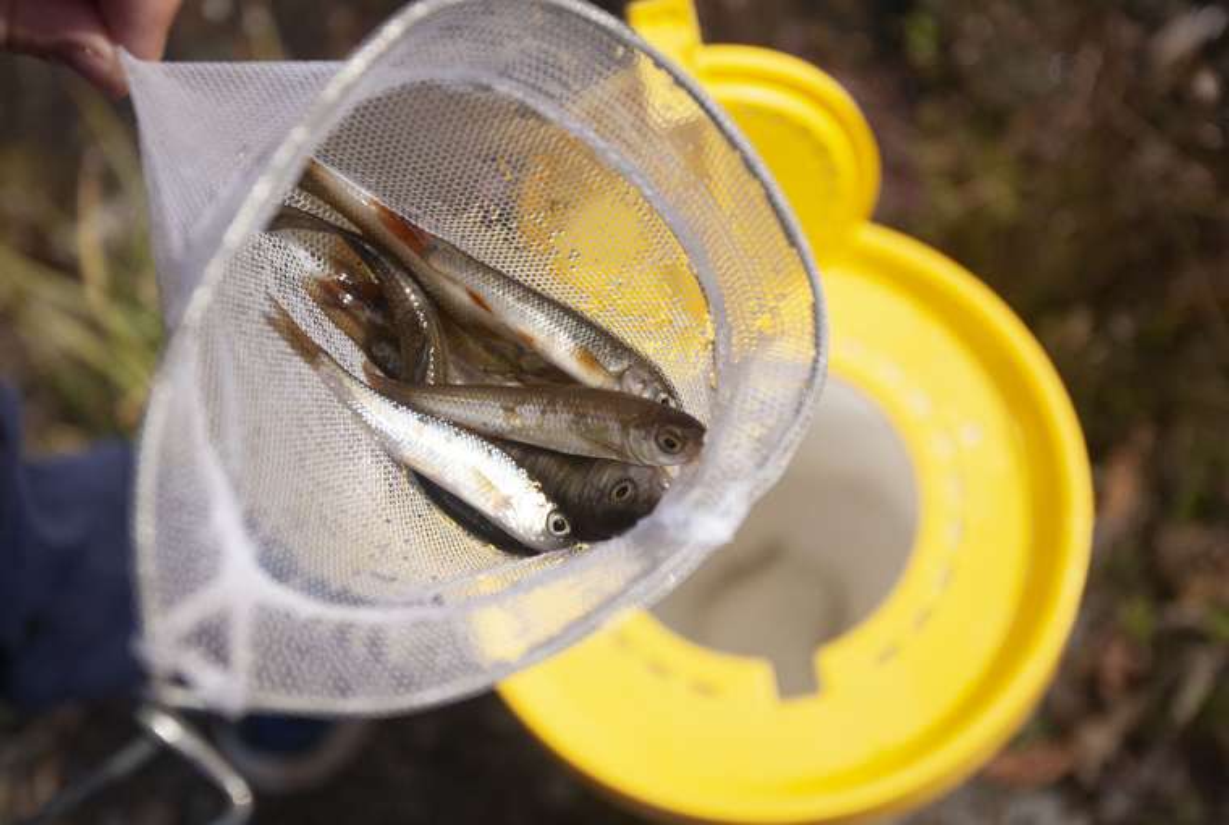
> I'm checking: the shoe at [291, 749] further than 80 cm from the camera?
Nope
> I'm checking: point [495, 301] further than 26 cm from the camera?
Yep
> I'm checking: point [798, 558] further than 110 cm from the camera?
Nope
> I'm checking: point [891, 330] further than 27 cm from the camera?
Yep
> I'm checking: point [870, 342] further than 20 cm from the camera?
Yep
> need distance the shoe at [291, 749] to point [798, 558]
Roughly 37.8 cm
